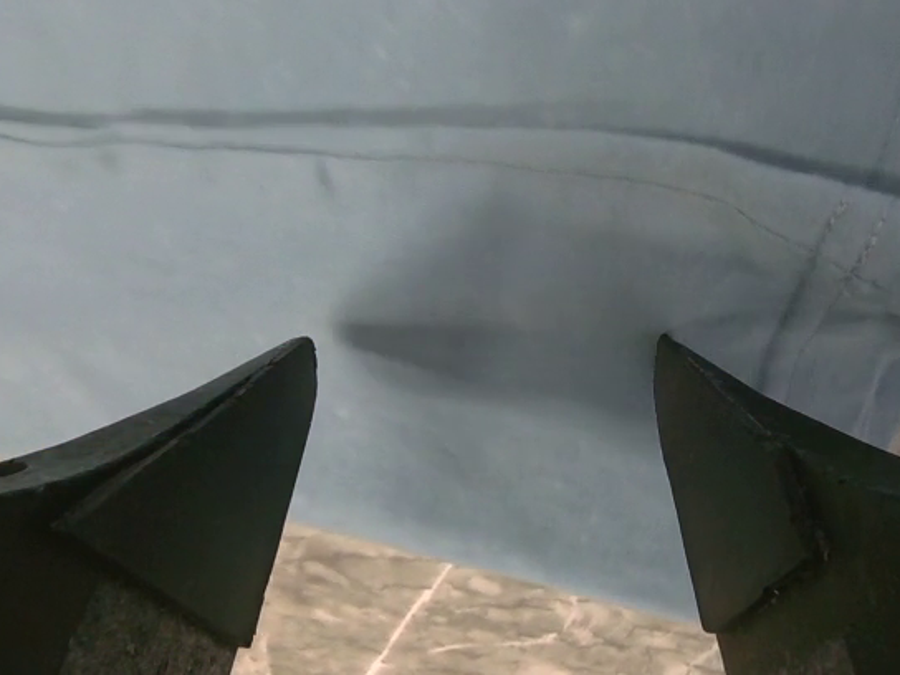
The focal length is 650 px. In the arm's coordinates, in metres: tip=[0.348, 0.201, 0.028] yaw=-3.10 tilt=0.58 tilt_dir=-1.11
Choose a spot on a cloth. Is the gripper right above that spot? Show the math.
Cloth: at (482, 138)
Spot straight below the gripper: (498, 330)
Error right in the image ≈ -0.003 m
Error up in the image ≈ 0.047 m
Image right, in the arm's axes = (cos(yaw), sin(yaw)) = (cos(-3.10), sin(-3.10)) = (-0.999, -0.042)
Image up, in the arm's axes = (-sin(yaw), cos(yaw)) = (0.042, -0.999)
Move = error right × image right + error up × image up = -0.003 × (-0.999, -0.042) + 0.047 × (0.042, -0.999) = (0.005, -0.047) m
Target = tip + move = (0.348, 0.201) + (0.005, -0.047) = (0.353, 0.154) m
Length of the move = √(0.005² + (-0.047)²) = 0.047 m
Lined up (within 0.02 m)? 0.047 ≥ 0.02, so no
